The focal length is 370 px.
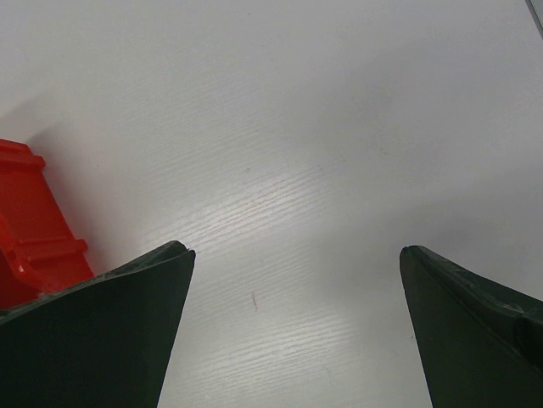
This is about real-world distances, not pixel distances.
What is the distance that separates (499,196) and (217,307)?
25.7 cm

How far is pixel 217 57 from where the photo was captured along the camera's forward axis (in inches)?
13.18

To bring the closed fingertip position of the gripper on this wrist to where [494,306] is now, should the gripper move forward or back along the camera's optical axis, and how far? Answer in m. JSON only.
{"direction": "back", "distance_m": 0.073}

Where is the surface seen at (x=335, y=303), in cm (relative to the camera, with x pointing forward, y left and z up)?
(30.9, -5.5, -8.5)

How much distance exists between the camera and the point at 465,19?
292 mm

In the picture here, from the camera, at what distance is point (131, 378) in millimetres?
99

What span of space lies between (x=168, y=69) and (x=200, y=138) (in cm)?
7.3

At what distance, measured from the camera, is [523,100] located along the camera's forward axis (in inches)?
11.06

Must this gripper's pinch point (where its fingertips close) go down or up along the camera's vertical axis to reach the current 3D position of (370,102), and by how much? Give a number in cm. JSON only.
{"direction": "up", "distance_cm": 10.4}

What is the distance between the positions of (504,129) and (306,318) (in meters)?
0.228

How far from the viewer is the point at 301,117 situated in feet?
1.044

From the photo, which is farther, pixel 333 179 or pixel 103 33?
pixel 103 33

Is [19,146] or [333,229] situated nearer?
[333,229]

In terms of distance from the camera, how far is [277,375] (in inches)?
12.51

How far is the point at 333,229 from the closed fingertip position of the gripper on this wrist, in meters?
0.167

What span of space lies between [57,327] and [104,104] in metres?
0.330

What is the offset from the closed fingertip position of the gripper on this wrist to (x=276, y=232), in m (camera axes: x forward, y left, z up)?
(0.171, 0.005, -0.007)

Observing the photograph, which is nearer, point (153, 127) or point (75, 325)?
point (75, 325)

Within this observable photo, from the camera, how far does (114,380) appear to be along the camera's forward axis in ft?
0.297

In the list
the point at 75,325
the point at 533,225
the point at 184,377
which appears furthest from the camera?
the point at 184,377

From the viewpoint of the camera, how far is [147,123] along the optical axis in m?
0.347

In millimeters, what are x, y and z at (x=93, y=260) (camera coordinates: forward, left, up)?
(355, 165, -53)

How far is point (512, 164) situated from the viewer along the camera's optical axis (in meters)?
0.282

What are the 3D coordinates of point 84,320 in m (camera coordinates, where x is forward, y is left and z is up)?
(0.078, 0.038, -0.024)

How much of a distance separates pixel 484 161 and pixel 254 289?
221mm

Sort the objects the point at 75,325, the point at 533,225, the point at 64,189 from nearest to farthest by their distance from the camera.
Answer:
1. the point at 75,325
2. the point at 533,225
3. the point at 64,189
